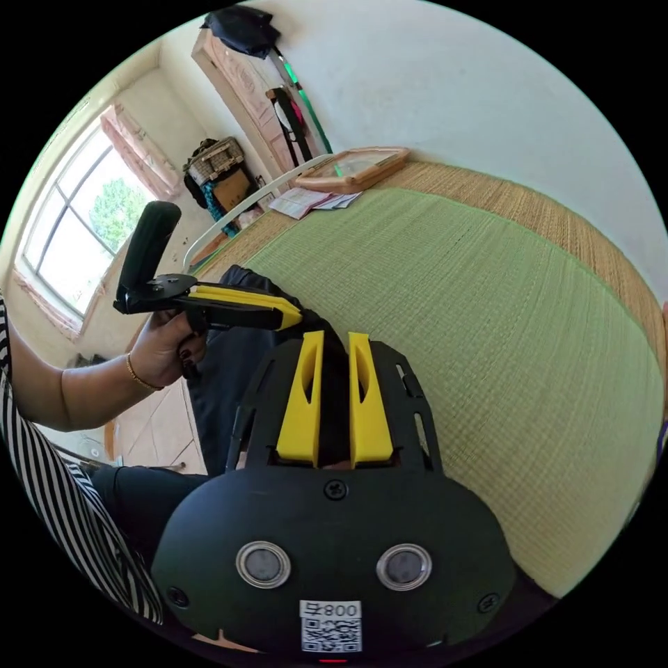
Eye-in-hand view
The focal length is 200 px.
pixel (427,307) z distance from camera	29.2 centimetres
pixel (326,162) depth (from camera)	73.0 centimetres
distance from camera to pixel (446,337)	25.9 centimetres
more remote of pixel (227,183) and pixel (510,384)	pixel (227,183)
